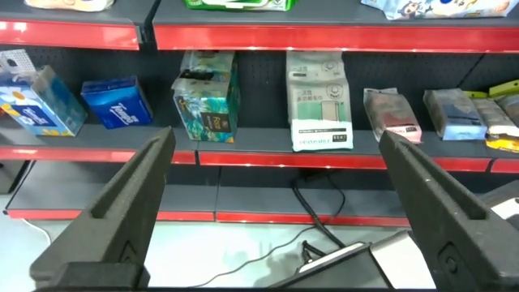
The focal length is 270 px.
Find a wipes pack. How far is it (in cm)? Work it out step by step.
Location: (318, 86)
Opposite edges: (287, 101), (349, 97)
Size in the image = √((349 − 287)² + (101 − 97)²) = 62 px
Real size ≈ 17.7 cm
Depth = focal length × real size ÷ size in the image = 270 × 17.7 ÷ 62 = 77.1 cm
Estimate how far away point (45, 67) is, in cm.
76.6
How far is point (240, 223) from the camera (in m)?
1.166
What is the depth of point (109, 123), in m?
0.875
